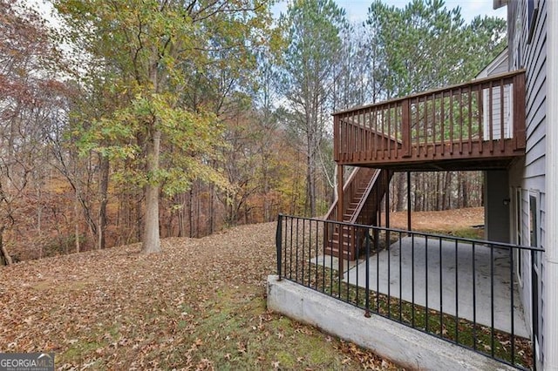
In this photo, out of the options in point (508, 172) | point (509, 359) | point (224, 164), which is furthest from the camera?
point (224, 164)

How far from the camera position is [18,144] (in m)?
7.77

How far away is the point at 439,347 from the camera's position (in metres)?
2.30

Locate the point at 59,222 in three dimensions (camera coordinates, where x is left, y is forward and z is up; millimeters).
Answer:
(9375, 10797, -1584)

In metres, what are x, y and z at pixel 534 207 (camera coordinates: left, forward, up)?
(-2.70, 2.67, -0.24)

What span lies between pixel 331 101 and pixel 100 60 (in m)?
10.2

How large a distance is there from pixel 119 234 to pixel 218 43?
35.3ft

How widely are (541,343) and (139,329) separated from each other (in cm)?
435

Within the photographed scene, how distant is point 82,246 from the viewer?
12.0 meters

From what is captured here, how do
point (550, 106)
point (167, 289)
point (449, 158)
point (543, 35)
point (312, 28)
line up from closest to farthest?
point (550, 106) < point (543, 35) < point (449, 158) < point (167, 289) < point (312, 28)

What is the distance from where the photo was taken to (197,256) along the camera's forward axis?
7027mm

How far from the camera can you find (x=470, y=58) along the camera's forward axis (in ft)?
34.3

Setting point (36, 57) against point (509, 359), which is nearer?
point (509, 359)

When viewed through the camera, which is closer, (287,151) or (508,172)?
(508,172)

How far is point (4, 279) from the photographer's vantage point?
5.33 meters

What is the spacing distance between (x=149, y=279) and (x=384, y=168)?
6.05m

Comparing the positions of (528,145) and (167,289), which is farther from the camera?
(167,289)

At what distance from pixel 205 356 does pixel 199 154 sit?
9.44 meters

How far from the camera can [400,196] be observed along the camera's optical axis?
16219 millimetres

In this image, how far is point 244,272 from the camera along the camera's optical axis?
5.52 m

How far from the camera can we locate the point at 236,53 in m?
8.25

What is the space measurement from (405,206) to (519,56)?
46.8ft

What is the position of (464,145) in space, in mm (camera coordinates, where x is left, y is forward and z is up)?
(-2628, 3582, 563)
